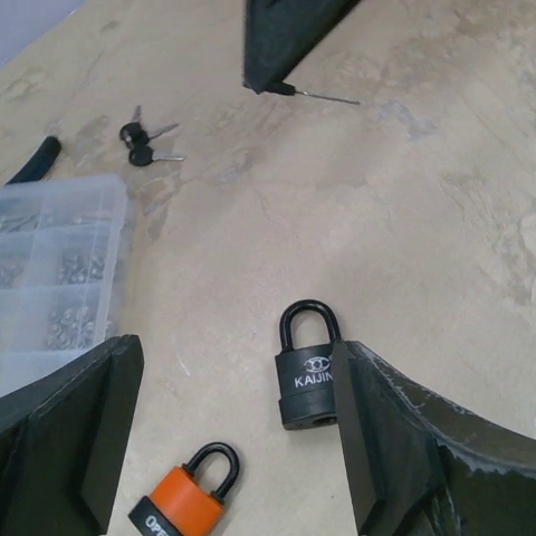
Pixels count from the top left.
If the box drawn around the black padlock at (307, 396) is expanded until it covers the key at (143, 155) too, which vertical edge of the box stays where it was, the left or right one? right
If we want the key at (143, 155) and the black padlock at (307, 396) less likely to touch, which way should the black padlock at (307, 396) be nudged sideways in the picture, right or left? right
